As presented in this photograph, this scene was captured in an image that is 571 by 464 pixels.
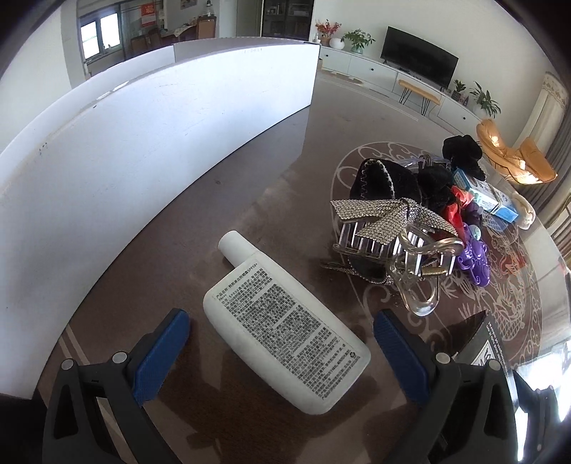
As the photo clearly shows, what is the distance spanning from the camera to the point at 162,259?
5.10 inches

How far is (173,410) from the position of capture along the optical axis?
0.272 feet

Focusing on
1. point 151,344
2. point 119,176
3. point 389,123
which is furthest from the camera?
point 389,123

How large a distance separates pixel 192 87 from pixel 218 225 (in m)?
0.099

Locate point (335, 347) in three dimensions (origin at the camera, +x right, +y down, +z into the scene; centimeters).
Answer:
(2.7, 4.7, 9.5)

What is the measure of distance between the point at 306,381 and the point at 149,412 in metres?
0.090

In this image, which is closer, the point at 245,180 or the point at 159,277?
the point at 159,277

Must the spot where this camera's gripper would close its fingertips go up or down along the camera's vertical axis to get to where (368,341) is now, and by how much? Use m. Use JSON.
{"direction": "down", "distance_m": 0.019}

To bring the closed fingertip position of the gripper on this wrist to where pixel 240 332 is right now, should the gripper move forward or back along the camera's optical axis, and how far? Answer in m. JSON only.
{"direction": "back", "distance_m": 0.036}

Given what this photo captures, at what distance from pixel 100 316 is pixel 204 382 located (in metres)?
0.083

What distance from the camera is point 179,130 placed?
12.2 cm

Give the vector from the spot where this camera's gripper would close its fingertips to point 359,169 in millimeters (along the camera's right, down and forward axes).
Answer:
(53, -87, 1)

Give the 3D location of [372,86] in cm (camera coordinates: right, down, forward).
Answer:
(109.5, -191.4, 190.6)

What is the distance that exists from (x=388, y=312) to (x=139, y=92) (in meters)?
0.177

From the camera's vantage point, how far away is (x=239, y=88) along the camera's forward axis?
144 mm

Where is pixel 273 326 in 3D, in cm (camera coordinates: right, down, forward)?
(-0.3, 3.7, 9.8)

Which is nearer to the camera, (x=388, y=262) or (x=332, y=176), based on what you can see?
(x=388, y=262)

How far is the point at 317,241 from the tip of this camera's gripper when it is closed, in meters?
0.049

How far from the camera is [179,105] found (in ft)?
0.356

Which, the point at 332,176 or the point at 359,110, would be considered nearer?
the point at 332,176

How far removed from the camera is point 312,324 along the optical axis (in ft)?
0.327

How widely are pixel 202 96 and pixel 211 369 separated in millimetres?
172

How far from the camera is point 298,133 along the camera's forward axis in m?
0.219

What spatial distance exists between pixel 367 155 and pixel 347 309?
0.566 feet

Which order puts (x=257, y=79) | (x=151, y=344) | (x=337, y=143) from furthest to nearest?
(x=337, y=143) → (x=257, y=79) → (x=151, y=344)

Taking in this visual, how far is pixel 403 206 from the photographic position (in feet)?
0.338

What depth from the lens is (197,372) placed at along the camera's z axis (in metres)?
0.097
